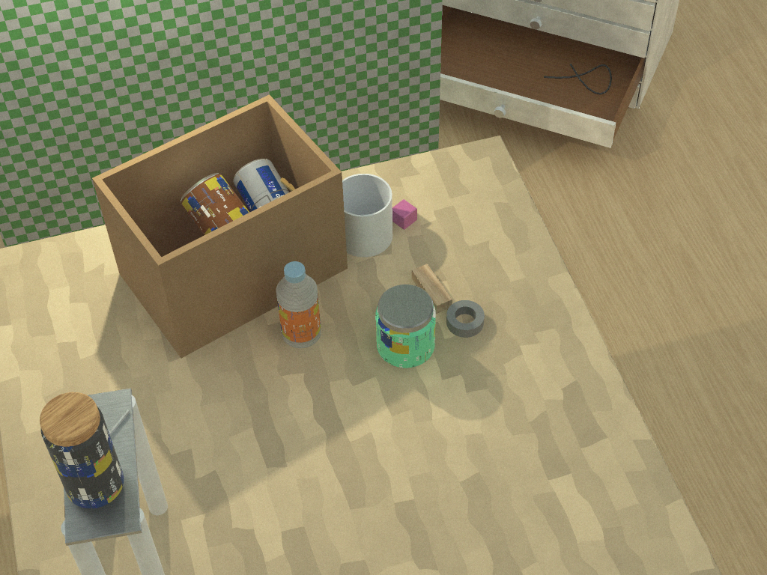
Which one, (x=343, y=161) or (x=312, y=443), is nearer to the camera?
(x=312, y=443)

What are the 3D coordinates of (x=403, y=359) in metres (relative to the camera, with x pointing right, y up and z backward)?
(0.029, -0.106, -1.855)

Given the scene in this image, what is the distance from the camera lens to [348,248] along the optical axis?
2008 mm

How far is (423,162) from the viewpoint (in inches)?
84.22

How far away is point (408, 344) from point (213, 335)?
0.996 ft

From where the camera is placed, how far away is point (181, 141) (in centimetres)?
187.0

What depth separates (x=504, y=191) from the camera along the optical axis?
2.096m

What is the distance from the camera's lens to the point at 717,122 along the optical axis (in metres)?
3.061

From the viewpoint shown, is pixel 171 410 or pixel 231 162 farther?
pixel 231 162

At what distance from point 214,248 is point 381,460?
0.378 metres

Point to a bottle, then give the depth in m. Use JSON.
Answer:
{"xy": [298, 307], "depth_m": 1.824}

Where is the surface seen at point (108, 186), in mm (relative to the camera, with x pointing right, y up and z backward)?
(-400, 148, -1842)

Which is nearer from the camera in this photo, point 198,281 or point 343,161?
point 198,281

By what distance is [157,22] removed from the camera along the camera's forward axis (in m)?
2.222

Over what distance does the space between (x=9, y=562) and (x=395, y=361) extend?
0.966 m

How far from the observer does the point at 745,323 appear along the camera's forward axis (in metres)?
2.686

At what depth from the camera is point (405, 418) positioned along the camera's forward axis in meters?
1.823

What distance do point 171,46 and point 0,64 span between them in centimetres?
29.8
